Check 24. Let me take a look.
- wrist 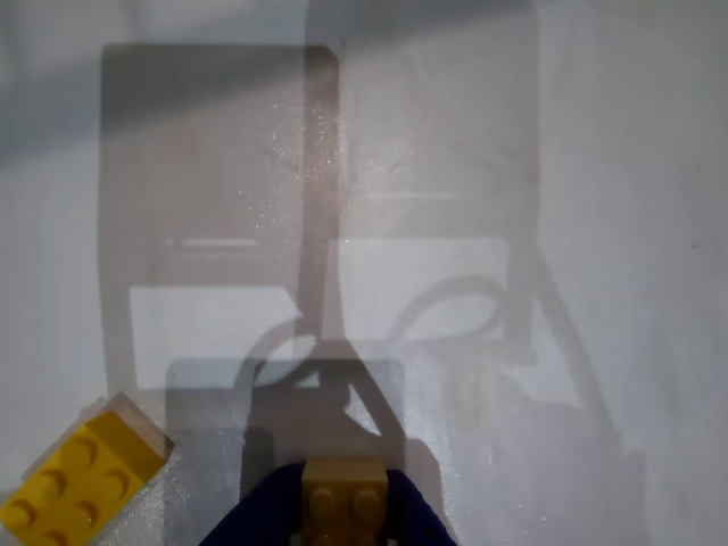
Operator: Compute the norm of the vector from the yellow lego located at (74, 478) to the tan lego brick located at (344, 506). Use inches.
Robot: 2.1 inches
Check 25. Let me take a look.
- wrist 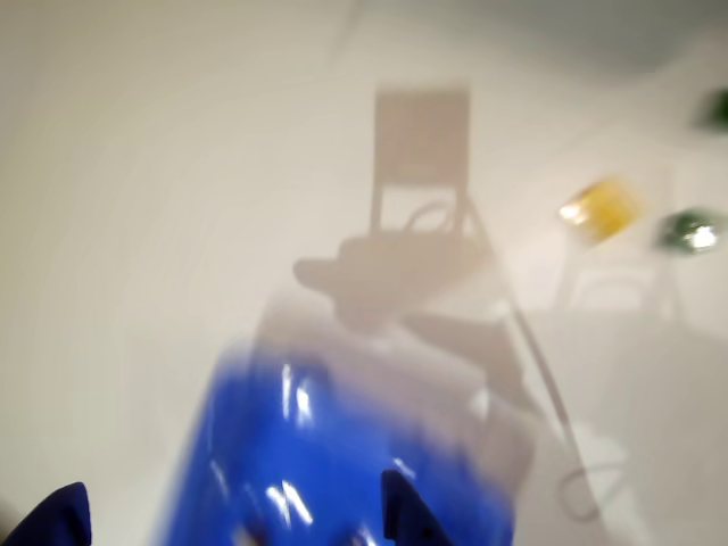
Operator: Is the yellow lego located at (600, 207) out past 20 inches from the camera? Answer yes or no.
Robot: no
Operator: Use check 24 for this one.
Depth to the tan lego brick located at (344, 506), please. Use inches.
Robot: 3.1 inches
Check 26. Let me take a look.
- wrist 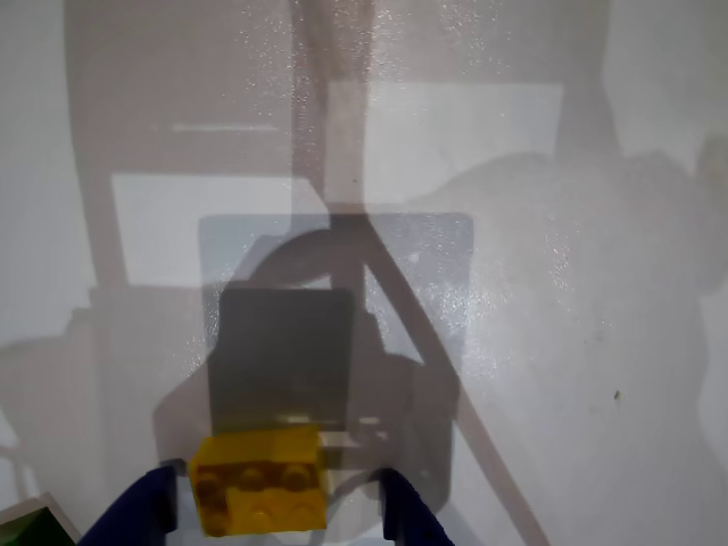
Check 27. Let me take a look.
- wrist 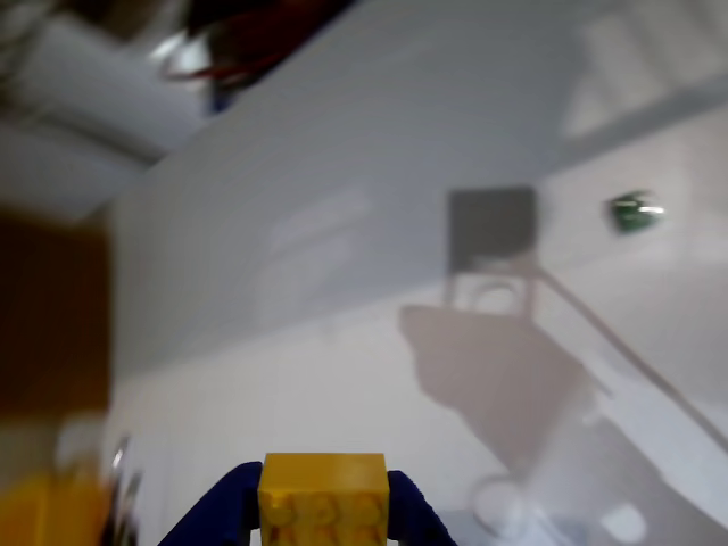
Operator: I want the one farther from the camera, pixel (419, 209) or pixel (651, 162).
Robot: pixel (419, 209)
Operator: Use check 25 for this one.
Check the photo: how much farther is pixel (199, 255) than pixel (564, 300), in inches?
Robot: 1.7 inches
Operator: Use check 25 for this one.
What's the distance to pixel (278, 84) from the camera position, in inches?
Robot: 9.1 inches
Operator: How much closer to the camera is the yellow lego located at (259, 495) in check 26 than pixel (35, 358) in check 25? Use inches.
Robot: 7.6 inches
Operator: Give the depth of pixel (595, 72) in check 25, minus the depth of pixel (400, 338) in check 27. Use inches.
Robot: -3.1 inches
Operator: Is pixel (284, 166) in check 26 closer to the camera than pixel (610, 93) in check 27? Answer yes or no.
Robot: yes
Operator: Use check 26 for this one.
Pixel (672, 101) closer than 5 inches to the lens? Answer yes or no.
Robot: yes
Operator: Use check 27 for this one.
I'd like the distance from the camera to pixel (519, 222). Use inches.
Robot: 9.3 inches
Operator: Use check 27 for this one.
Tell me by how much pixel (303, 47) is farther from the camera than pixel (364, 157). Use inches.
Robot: 2.2 inches
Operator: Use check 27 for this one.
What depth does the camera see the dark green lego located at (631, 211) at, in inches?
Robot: 8.0 inches
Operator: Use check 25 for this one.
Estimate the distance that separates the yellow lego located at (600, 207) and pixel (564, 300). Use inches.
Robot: 1.9 inches
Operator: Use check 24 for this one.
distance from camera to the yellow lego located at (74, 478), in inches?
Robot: 3.0 inches
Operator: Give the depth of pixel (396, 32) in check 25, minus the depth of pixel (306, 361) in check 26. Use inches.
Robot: 5.0 inches
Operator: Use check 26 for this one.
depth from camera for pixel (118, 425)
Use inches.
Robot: 3.6 inches
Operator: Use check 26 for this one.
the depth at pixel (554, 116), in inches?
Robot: 3.0 inches
